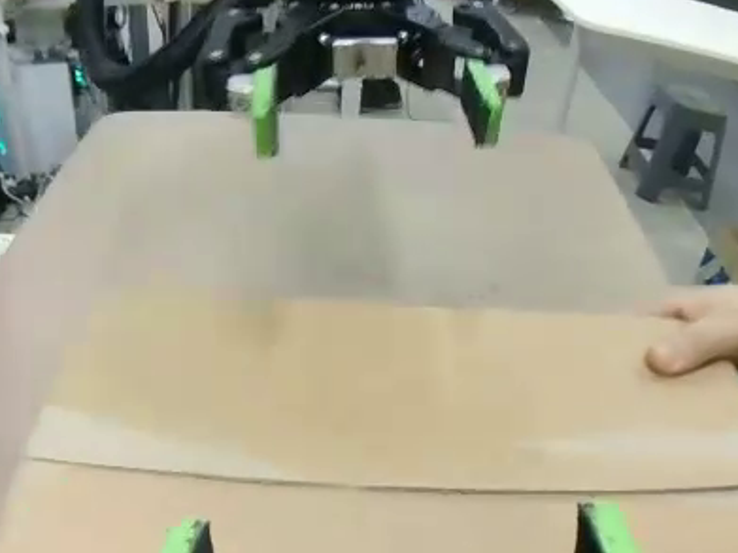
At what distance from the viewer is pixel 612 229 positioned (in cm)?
64.5

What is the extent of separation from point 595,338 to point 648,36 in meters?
1.20

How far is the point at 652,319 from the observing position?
0.37m

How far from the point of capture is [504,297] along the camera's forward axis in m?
0.55

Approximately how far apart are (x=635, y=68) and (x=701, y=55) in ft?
8.62

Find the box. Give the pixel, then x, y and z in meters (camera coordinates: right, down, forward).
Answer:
(382, 410), at (0.006, 0.060, 0.303)

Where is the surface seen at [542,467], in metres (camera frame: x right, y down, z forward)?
(0.076, 0.082, 0.282)

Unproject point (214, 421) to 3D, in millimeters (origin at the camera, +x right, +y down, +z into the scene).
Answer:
(-68, 63, 287)

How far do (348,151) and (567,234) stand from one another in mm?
249

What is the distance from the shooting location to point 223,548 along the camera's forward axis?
239 millimetres

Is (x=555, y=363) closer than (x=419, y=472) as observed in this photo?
No

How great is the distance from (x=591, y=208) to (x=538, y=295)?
0.566ft

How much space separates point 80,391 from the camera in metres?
0.29

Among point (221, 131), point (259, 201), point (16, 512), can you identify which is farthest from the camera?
point (221, 131)

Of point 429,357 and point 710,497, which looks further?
point 429,357

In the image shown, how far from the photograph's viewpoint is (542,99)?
3.24 meters

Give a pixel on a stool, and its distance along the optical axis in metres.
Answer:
(672, 148), 2.413 metres

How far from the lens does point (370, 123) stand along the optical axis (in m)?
0.79

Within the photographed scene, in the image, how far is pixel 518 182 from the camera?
0.70 metres
